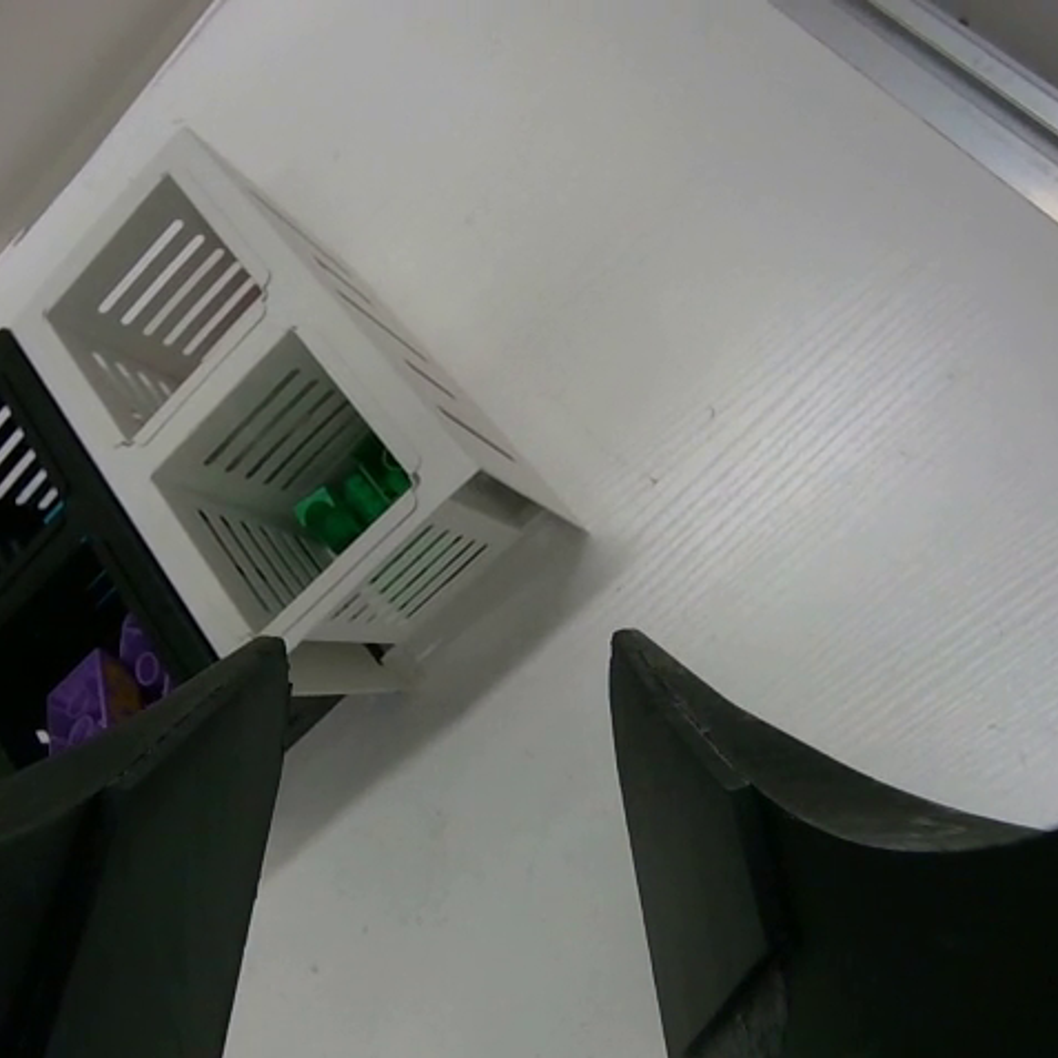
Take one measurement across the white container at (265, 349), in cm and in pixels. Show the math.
Physical size ≈ 20.0 cm
Edges: (84, 240), (430, 618)
Size in pixels = √((430 − 84)² + (618 − 240)²) = 512 px
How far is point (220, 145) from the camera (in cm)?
49.2
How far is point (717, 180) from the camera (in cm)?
38.0
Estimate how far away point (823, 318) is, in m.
0.356
